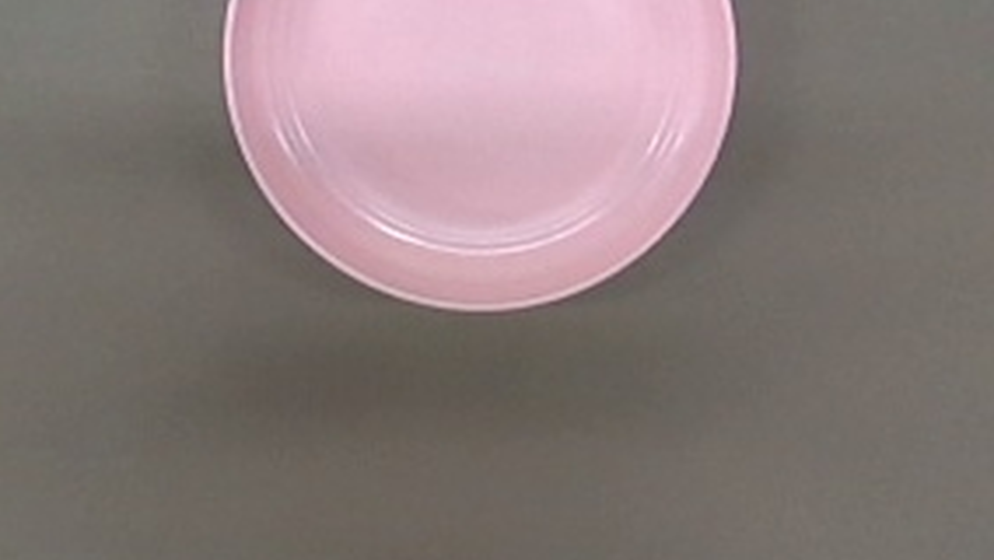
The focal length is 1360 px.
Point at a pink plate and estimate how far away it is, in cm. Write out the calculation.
Pixel: (481, 22)
Edges: (225, 57), (733, 57)
Span in the image = 733 - 225 = 508 px
Actual span ≈ 19.8 cm
Depth = focal length * actual span / span in the image = 1360 * 19.8 / 508 = 53.0 cm
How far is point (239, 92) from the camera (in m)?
0.53
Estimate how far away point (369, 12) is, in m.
0.54
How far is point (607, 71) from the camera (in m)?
0.55
